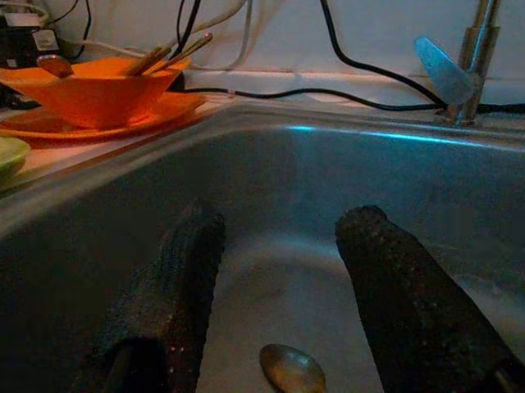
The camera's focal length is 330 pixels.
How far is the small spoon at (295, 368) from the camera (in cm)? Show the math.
Actual size ≈ 5.3 cm
Edge pixels: (262, 368), (321, 368)
Size in the image = 321 - 262 = 59 px
Depth = focal length × actual size / size in the image = 330 × 5.3 / 59 = 29.6 cm
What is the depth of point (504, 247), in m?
0.30
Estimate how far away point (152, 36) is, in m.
0.52
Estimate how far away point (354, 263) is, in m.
0.09
